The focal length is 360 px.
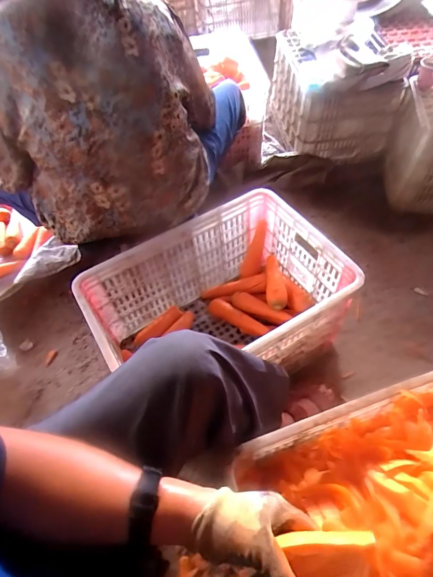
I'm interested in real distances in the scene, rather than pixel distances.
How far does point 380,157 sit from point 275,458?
1175 millimetres

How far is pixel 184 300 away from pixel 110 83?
577 millimetres

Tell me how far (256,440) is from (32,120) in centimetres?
65.3

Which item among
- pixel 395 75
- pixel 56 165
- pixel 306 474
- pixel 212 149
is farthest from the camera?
pixel 395 75

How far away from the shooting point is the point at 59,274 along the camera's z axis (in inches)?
41.45

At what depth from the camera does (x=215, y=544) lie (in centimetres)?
35.1

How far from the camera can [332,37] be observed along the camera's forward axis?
1.333 metres

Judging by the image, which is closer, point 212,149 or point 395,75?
point 212,149

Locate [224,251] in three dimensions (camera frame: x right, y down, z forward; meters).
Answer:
(0.022, -0.100, 0.996)

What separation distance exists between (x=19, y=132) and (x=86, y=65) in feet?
0.556

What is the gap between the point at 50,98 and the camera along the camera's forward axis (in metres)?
0.622

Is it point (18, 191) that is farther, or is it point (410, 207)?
point (410, 207)

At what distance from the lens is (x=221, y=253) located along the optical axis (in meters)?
0.994

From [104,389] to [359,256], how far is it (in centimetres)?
90.9

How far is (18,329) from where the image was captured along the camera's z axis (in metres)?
1.029

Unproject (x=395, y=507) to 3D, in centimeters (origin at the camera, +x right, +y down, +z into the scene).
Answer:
(25.0, 30.7, 51.0)

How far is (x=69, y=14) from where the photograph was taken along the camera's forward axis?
2.111 feet

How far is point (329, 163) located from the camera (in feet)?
4.536

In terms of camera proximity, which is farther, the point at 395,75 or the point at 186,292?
the point at 395,75

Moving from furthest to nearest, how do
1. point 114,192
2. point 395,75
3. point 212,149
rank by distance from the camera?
point 395,75 → point 212,149 → point 114,192

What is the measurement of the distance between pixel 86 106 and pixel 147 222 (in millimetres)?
270

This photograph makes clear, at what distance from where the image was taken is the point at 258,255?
3.393 ft

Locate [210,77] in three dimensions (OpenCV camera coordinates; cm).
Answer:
(-2.5, -81.3, 140.4)
